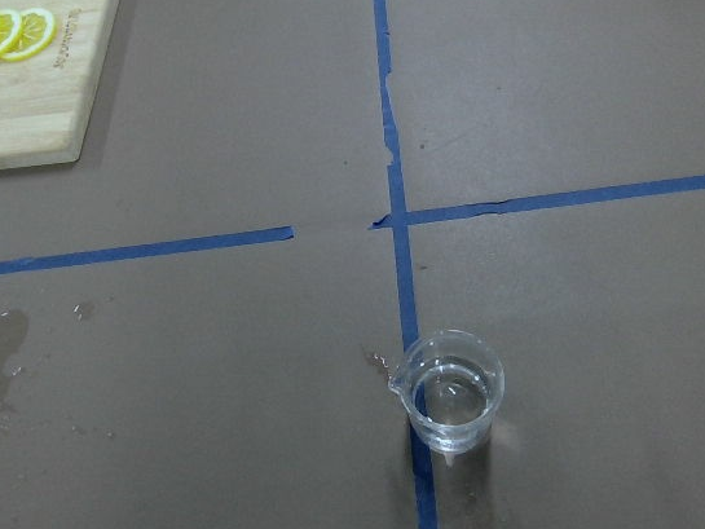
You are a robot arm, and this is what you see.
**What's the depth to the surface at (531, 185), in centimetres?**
Its depth is about 39.0 centimetres.

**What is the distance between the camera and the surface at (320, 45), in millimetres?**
It's about 479 millimetres away.

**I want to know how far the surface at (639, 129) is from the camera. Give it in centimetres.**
Depth: 39.7 centimetres.

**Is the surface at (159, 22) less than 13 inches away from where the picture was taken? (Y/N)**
N

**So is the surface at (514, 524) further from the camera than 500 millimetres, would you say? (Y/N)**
N

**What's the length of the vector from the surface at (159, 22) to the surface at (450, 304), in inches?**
Roughly 14.3 inches.

